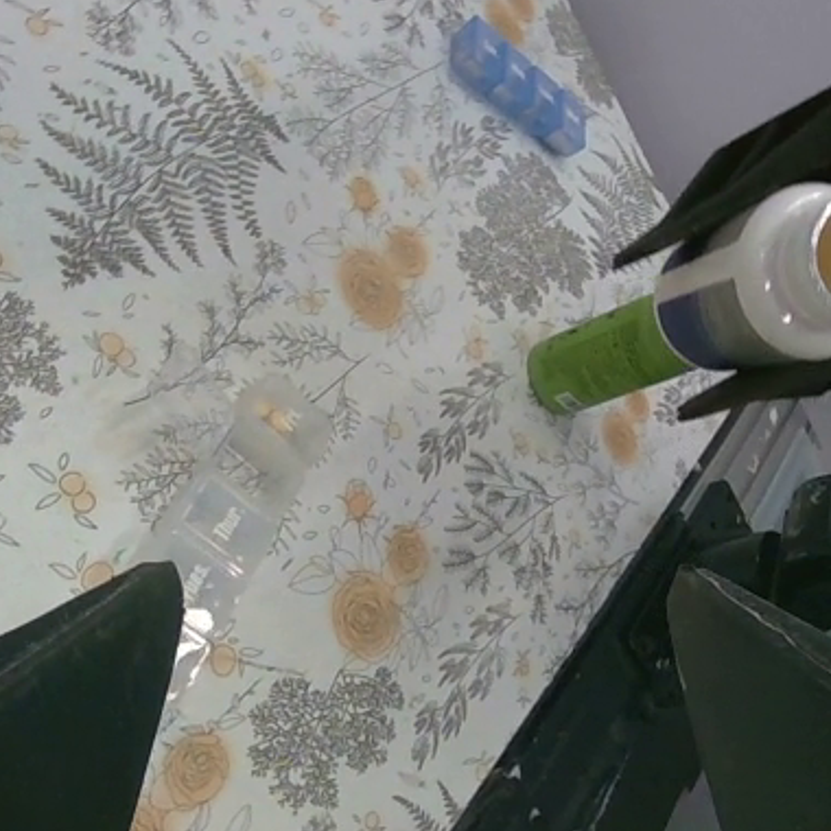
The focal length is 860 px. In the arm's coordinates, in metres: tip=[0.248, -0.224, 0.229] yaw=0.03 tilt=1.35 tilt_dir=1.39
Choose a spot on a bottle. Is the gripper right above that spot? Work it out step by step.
Bottle: at (823, 263)
Where the gripper would land: (10, 697)
Offset right in the image: about 0.104 m
Offset up in the image: about 0.098 m
Image right, in the arm's axes = (cos(yaw), sin(yaw)) = (cos(0.03), sin(0.03)) = (1.000, 0.030)
Image up, in the arm's axes = (-sin(yaw), cos(yaw)) = (-0.030, 1.000)
Move = offset right * image right + offset up * image up = 0.104 * (1.000, 0.030) + 0.098 * (-0.030, 1.000) = (0.101, 0.101) m
Goal = tip + move = (0.248, -0.224) + (0.101, 0.101) = (0.349, -0.123) m
Length of the move = sqrt(0.101^2 + 0.101^2) = 0.143 m
Lined up (within 0.02 m)? 0.143 >= 0.02, so no
